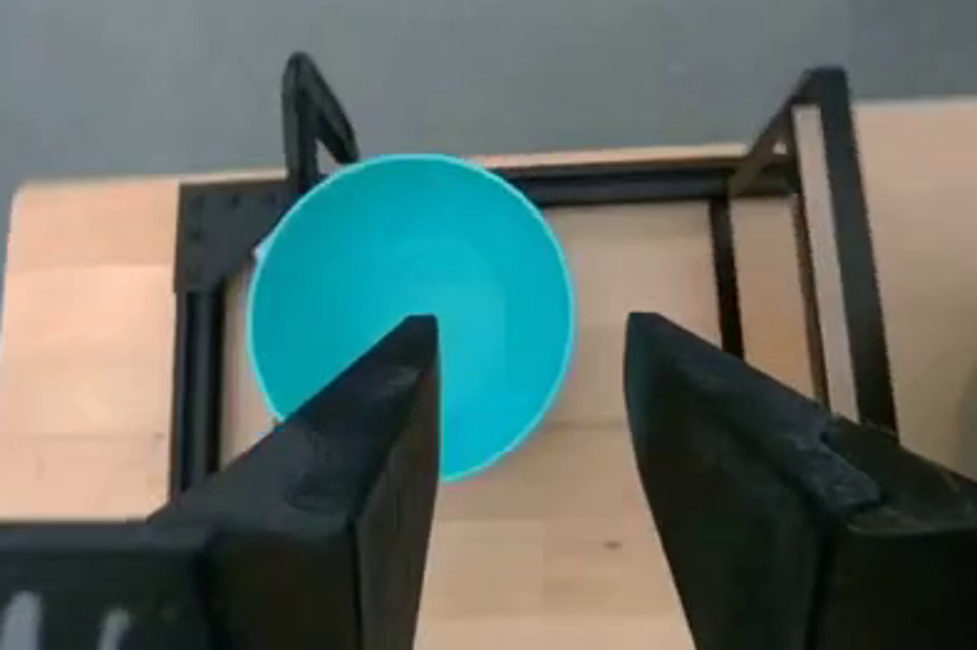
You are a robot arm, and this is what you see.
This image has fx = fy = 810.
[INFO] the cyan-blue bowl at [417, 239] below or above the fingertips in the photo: above
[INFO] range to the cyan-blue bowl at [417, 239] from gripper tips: 31.0 cm
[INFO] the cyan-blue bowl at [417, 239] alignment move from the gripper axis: left 3.9 cm, down 10.1 cm
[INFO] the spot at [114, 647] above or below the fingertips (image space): below
